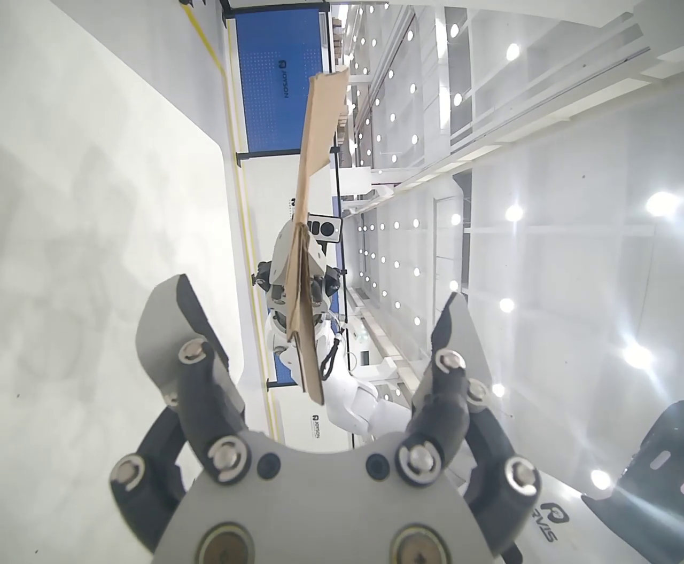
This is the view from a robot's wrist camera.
Calculate the distance from point [507, 72] to point [488, 334]. Give it in cm. A rough figure will do. Around 402cm.
I'm trying to tell which is farther from the camera, point [258, 457] or point [507, 72]. Probably point [507, 72].
Depth ordering question: point [322, 59] in front of point [546, 546] relative to the camera? no
